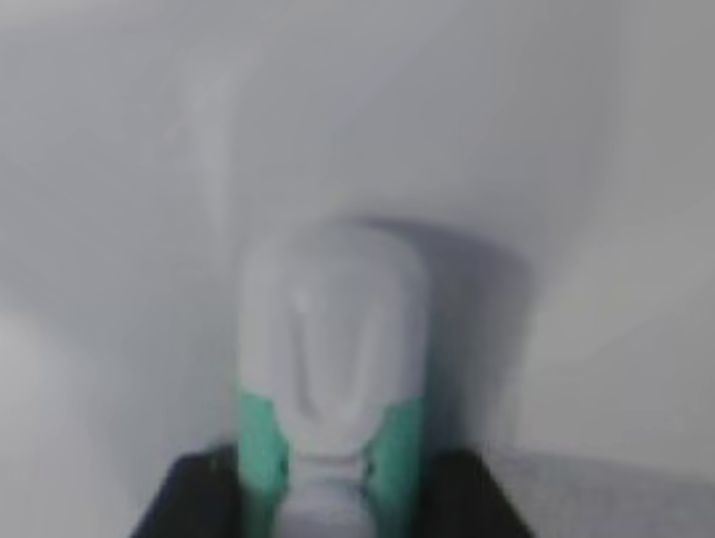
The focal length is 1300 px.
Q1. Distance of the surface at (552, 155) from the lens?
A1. 0.109 metres or so.

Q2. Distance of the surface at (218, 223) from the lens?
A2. 0.113 metres or so.

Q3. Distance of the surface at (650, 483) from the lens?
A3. 0.118 metres or so.

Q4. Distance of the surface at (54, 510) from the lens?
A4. 0.124 metres or so.

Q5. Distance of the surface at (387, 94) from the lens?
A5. 0.109 metres or so.

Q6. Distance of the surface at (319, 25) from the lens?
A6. 0.107 metres or so.

